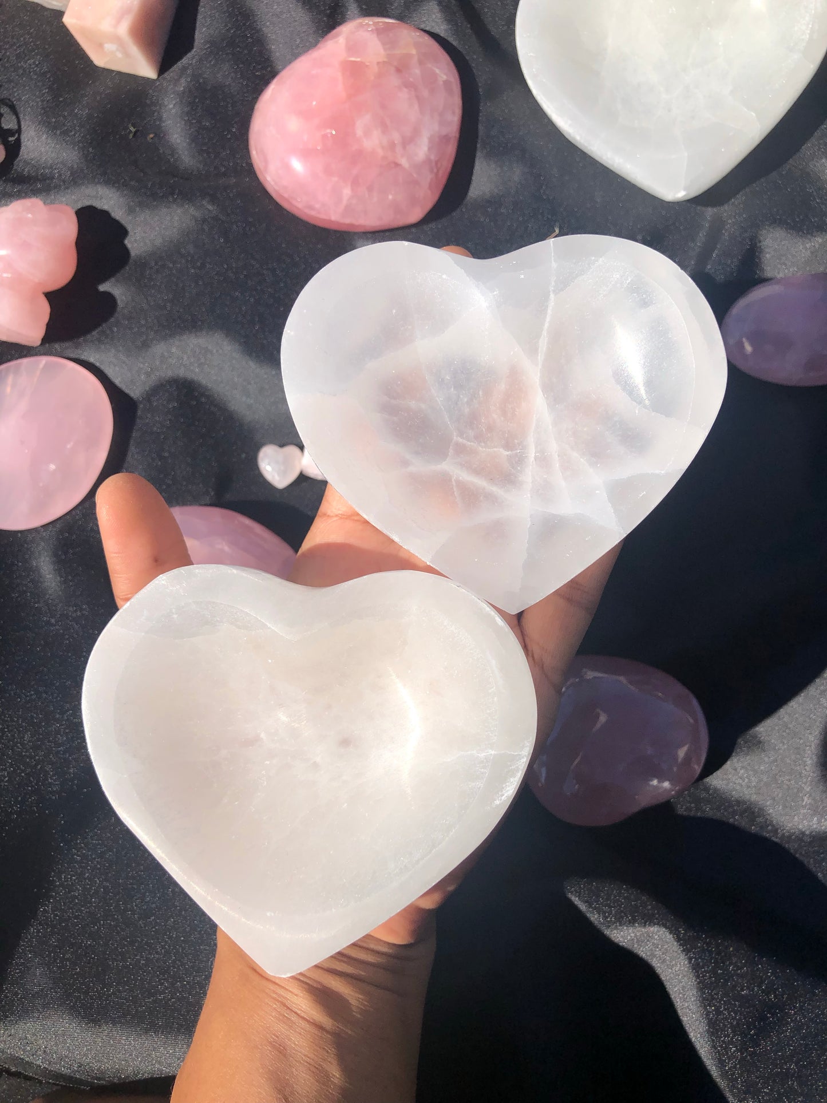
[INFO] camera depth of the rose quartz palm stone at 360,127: 12.8 inches.
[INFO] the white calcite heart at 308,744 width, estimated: 4.5 inches.
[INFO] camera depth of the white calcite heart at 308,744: 10.5 inches.
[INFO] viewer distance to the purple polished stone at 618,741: 12.5 inches.
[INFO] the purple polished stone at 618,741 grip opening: 2.2 inches.
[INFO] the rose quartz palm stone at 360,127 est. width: 2.8 inches.
